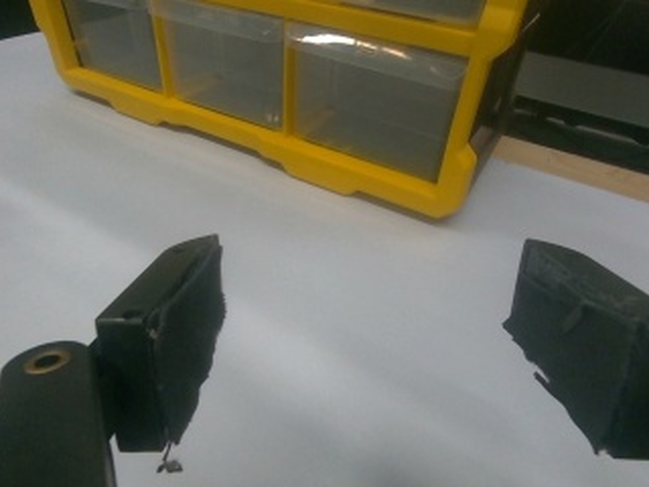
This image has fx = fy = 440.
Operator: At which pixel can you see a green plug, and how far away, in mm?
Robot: The camera can't see the green plug from here.
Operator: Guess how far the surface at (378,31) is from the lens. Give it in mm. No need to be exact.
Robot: about 248 mm
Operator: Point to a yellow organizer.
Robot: (301,153)
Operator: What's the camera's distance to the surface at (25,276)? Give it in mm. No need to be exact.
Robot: about 242 mm
